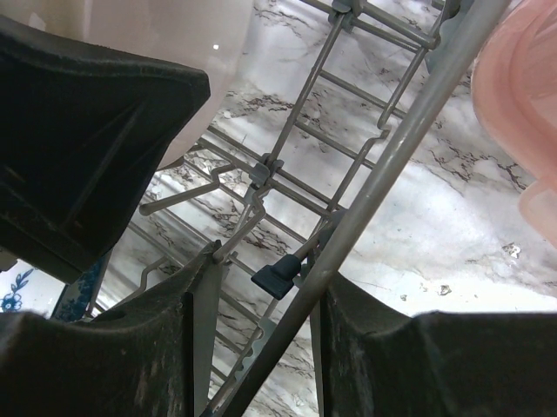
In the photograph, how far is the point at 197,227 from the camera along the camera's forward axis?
0.898 feet

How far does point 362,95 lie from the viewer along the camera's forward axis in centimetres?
21.1

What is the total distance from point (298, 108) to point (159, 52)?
0.364 ft

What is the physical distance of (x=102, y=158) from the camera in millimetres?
92

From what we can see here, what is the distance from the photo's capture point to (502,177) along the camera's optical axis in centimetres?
19.2

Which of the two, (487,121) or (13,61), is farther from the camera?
(487,121)

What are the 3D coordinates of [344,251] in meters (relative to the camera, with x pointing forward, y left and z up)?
(0.100, -0.018, -0.012)

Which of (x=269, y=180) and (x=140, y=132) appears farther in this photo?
(x=269, y=180)

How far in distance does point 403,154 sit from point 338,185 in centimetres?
13.4

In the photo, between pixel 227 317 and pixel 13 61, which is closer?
pixel 13 61

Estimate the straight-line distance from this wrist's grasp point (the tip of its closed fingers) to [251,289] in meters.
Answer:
0.125

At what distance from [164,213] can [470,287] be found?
0.232 meters

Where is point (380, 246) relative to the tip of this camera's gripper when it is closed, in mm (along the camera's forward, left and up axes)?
(75, -71, -4)

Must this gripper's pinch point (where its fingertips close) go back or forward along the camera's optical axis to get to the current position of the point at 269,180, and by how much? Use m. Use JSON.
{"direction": "forward", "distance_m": 0.089}

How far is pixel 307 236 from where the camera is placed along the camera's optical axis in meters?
0.241

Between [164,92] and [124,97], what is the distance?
0.016 m

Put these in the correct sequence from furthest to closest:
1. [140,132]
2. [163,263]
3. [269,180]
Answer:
[163,263], [269,180], [140,132]

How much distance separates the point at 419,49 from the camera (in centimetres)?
19.5

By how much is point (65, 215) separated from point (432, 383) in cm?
8.8

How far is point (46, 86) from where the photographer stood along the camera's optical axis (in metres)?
0.071

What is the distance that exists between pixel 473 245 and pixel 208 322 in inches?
6.74

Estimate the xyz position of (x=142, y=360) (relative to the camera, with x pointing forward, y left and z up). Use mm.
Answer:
(55, 23, -25)

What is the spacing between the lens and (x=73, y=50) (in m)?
0.072

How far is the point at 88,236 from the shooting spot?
0.337 ft

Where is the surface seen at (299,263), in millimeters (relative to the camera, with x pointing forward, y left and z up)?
(138, -8, -21)

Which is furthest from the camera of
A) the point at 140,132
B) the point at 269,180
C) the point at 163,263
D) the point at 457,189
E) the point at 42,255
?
the point at 163,263

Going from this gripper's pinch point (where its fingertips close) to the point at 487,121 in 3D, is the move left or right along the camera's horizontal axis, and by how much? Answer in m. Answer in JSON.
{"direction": "right", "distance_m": 0.065}
